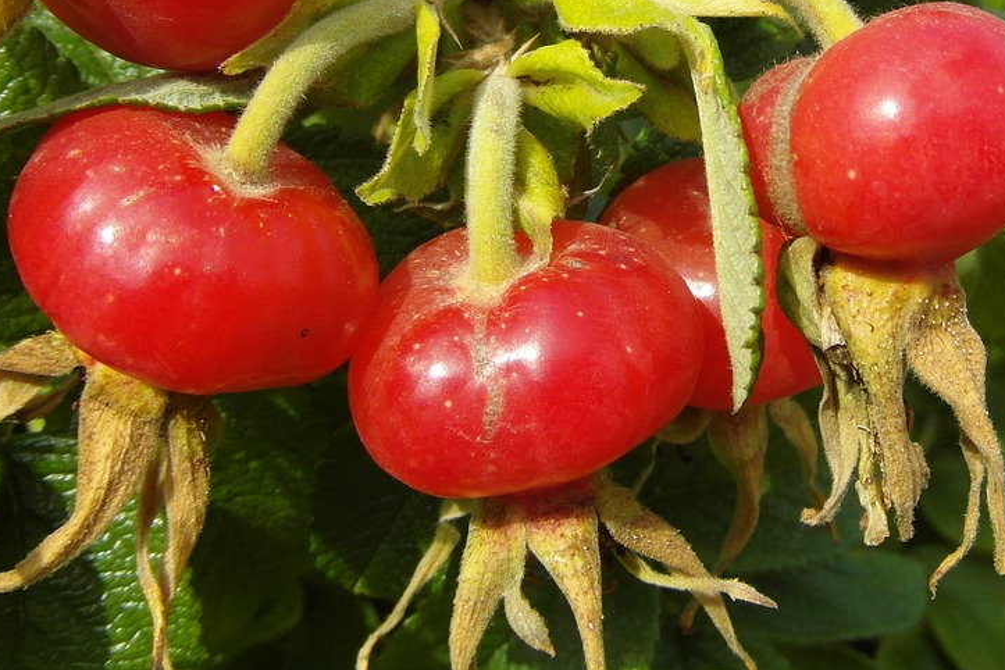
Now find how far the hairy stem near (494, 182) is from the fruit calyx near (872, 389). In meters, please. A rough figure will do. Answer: About 0.03 meters
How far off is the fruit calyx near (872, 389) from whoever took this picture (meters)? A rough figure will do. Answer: About 0.11 meters
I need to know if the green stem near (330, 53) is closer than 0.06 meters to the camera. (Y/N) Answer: N
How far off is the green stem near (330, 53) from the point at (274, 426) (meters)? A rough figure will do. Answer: About 0.03 meters
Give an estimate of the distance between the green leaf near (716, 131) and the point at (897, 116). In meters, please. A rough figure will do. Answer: About 0.01 meters
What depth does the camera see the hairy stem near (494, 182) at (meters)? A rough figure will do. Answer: About 0.11 meters
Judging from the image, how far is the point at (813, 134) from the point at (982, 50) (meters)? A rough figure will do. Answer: About 0.01 meters
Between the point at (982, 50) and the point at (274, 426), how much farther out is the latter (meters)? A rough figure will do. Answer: About 0.03 meters
